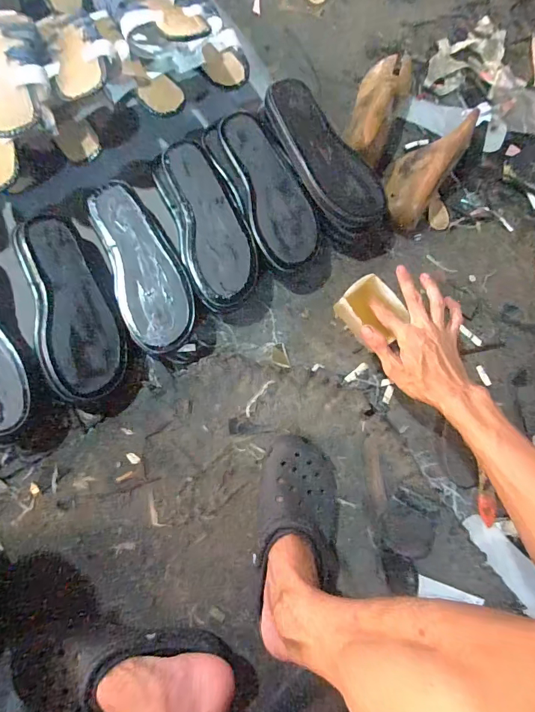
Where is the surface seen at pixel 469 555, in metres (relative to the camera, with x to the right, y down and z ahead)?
(0.285, 0.283, 0.557)

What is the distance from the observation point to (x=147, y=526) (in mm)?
531

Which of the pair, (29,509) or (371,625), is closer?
(371,625)

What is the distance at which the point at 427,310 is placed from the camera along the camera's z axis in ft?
1.726

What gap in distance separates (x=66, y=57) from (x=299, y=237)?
37.4cm

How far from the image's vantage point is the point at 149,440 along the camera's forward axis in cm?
53.9

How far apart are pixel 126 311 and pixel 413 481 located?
468 mm

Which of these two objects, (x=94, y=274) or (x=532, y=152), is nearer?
(x=94, y=274)

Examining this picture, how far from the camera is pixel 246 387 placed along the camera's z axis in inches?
22.21

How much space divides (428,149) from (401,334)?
0.325 m

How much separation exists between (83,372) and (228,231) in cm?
27.4

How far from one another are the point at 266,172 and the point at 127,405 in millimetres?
384

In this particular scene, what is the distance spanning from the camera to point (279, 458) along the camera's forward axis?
1.717 ft

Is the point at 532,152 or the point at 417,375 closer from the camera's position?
the point at 417,375

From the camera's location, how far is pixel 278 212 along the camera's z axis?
1.857 feet

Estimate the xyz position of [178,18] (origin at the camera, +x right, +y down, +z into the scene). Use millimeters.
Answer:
(-116, -442, 515)

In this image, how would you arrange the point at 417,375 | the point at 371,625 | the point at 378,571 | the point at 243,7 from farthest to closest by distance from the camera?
the point at 243,7
the point at 378,571
the point at 417,375
the point at 371,625

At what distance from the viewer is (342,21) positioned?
2.153 feet

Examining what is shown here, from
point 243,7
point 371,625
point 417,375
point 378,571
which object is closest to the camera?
point 371,625

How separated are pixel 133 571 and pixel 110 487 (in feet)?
0.382

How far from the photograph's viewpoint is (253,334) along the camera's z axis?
58.1cm

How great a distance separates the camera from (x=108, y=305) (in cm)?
52.9

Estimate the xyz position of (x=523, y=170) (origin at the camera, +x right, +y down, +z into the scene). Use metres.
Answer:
(0.444, -0.322, 0.683)
